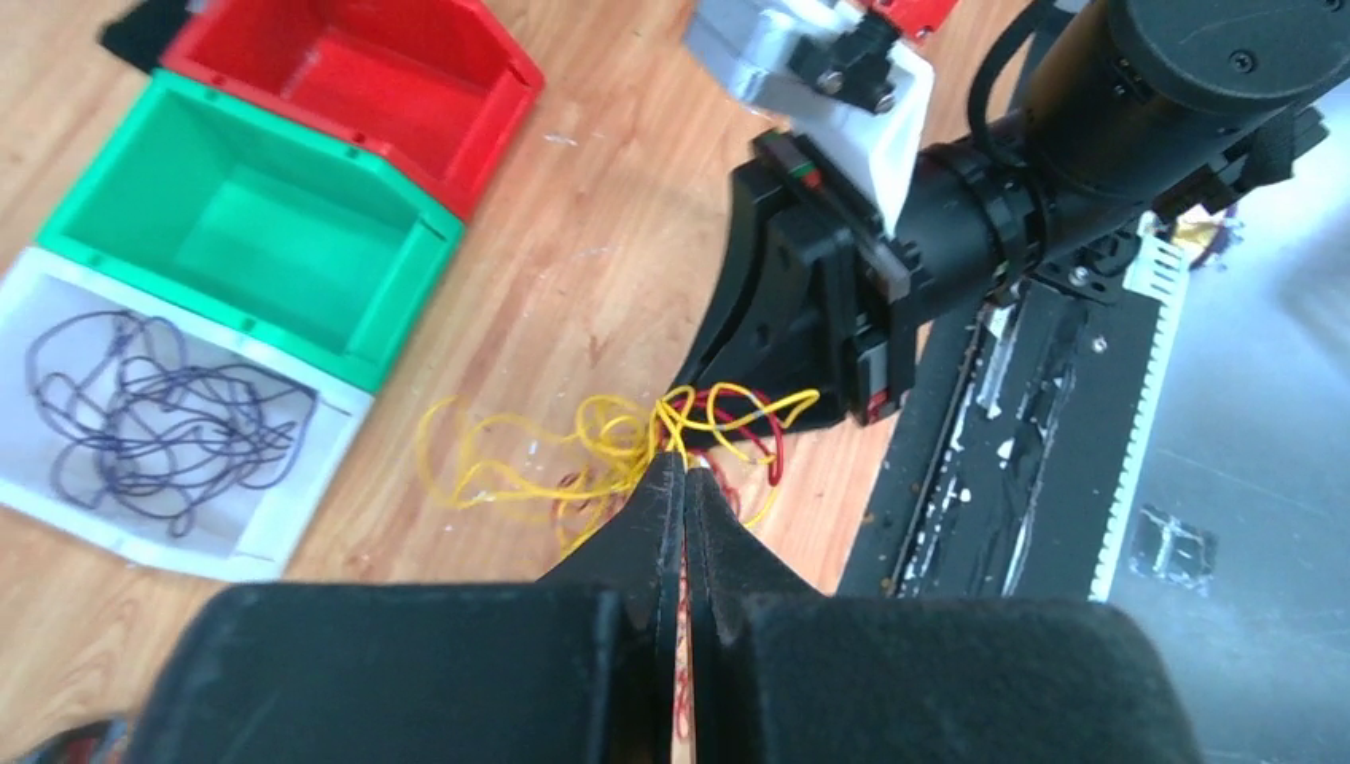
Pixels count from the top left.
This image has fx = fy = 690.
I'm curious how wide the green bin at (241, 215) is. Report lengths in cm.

12.1

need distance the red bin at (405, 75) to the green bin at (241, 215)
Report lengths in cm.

14.8

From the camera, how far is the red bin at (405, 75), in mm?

487

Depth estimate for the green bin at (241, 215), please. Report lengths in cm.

45.3

